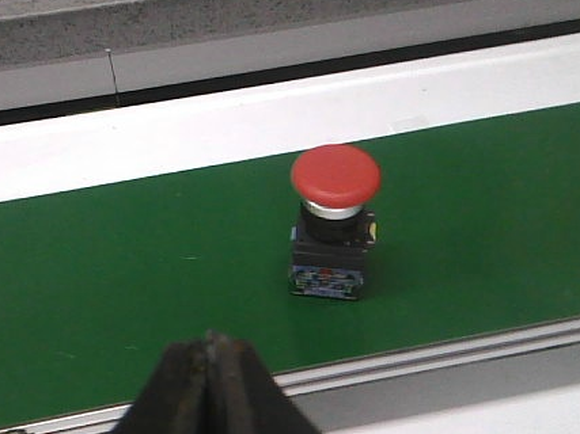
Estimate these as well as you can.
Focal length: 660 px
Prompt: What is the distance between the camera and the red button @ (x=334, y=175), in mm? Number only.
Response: 294

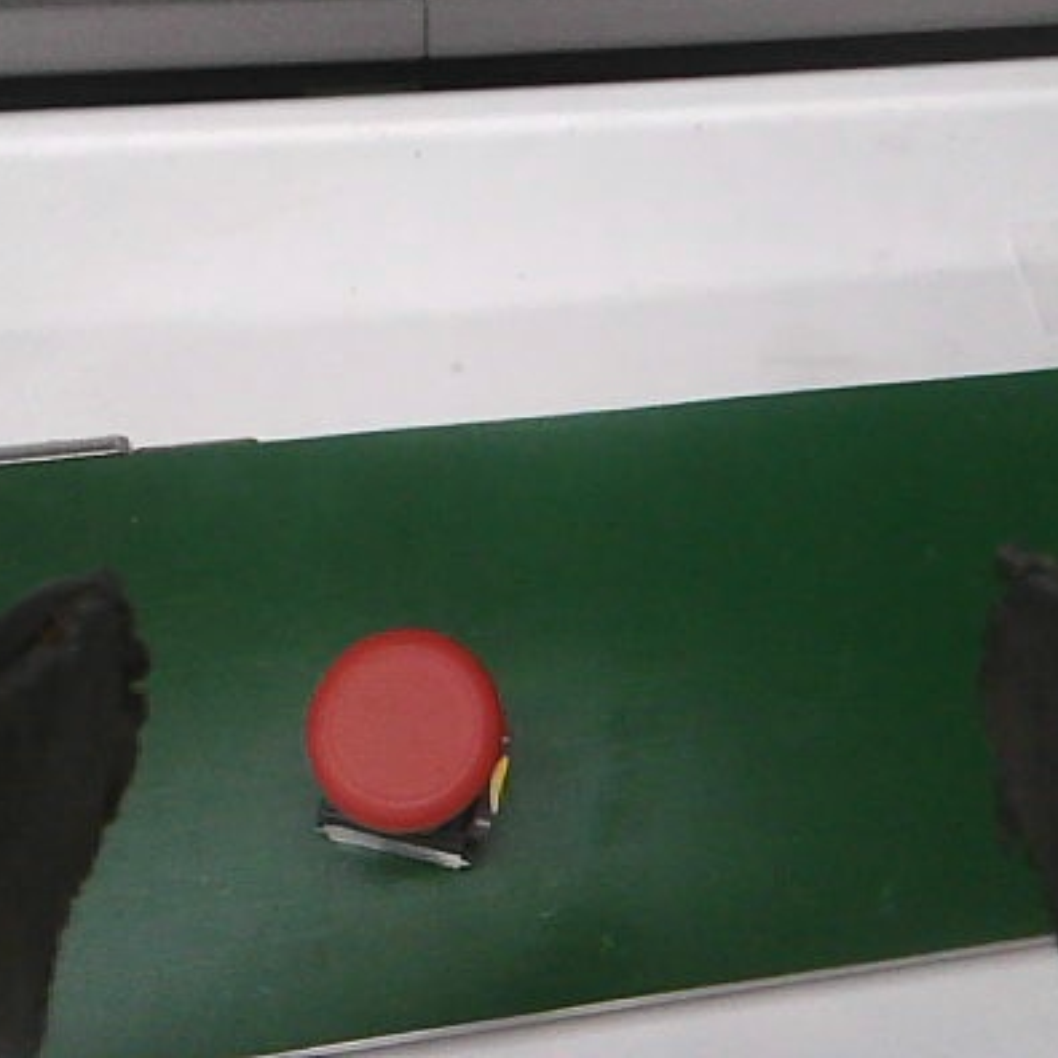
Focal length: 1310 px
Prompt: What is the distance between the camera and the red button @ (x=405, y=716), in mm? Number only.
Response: 264

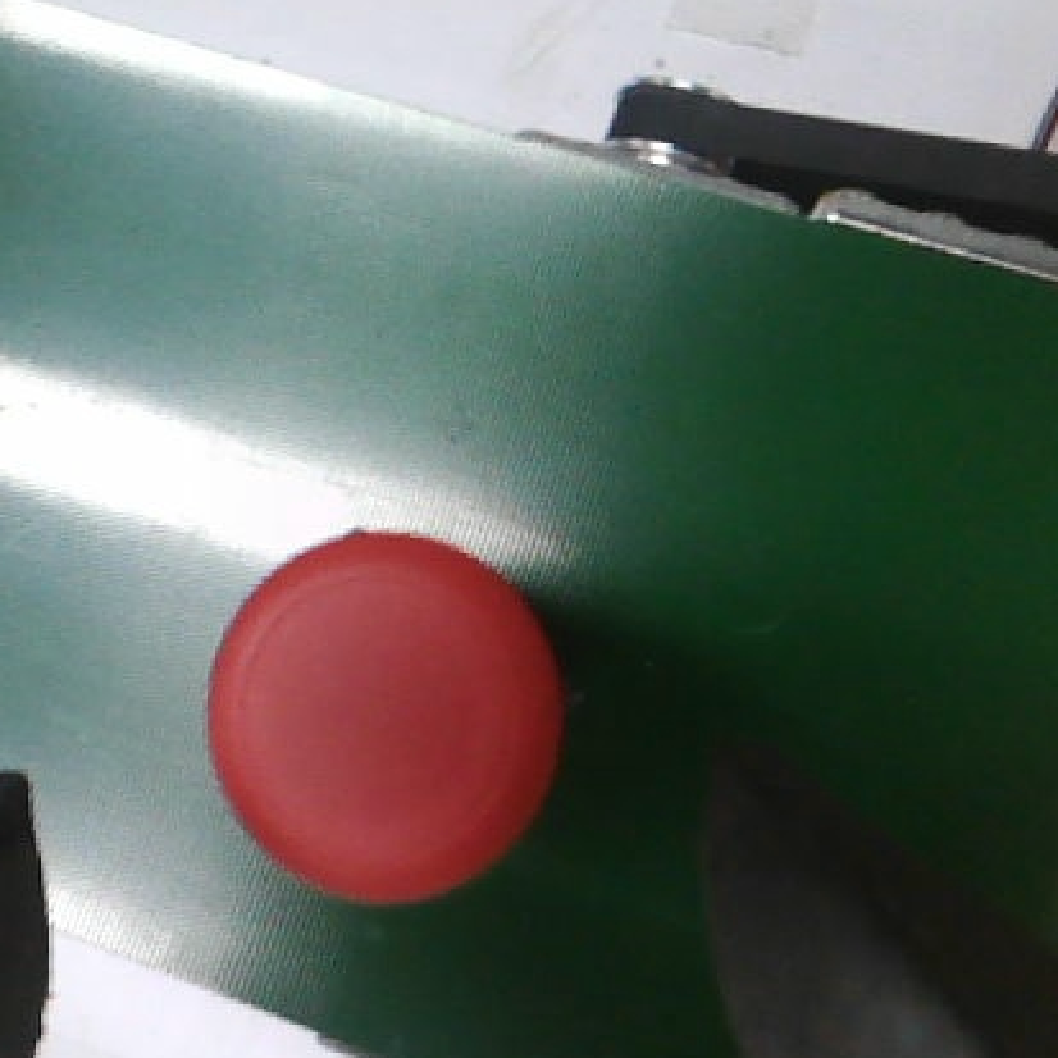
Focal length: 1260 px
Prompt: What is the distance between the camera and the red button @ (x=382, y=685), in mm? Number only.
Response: 146

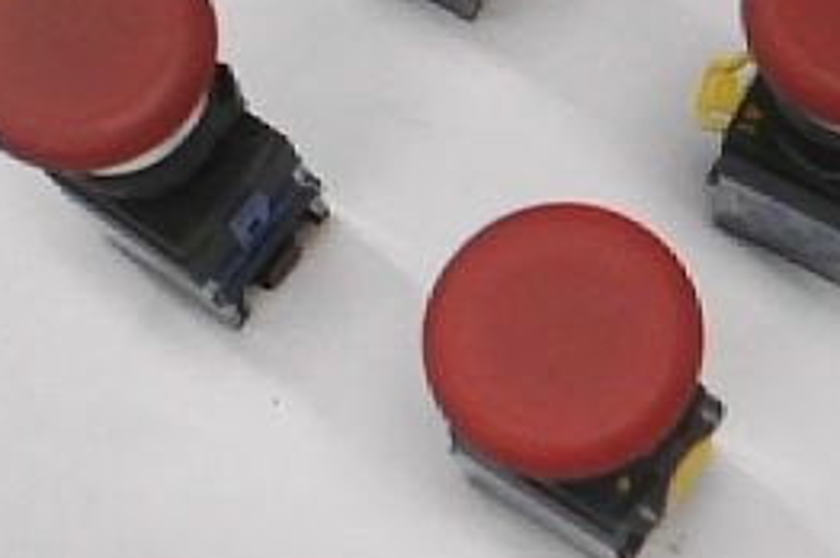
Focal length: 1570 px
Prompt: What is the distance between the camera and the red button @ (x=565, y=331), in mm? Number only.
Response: 212

